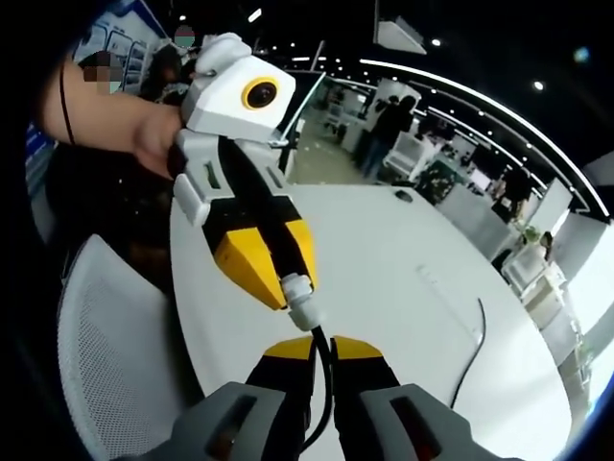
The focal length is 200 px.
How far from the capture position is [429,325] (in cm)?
38.9

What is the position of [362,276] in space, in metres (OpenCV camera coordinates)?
(0.104, 0.086, 0.451)

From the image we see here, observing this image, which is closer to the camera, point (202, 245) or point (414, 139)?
point (202, 245)

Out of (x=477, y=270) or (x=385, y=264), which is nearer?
(x=385, y=264)

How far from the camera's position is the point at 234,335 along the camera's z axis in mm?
271

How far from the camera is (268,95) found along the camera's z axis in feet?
0.379

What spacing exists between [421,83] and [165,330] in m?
5.899

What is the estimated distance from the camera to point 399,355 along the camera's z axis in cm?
31.6

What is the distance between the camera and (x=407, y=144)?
7.392 ft

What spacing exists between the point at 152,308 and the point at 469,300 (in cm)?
81.9

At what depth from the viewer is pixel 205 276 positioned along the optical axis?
0.329 metres

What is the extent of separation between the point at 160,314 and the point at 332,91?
5.438m

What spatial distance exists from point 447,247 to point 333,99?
4.858 metres

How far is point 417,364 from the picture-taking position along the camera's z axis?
30.7 cm

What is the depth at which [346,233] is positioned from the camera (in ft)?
1.821

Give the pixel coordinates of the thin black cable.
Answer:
[326,379]

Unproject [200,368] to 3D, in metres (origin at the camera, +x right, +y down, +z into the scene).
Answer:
(-0.166, 0.186, 0.212)

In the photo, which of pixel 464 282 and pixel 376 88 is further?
pixel 376 88
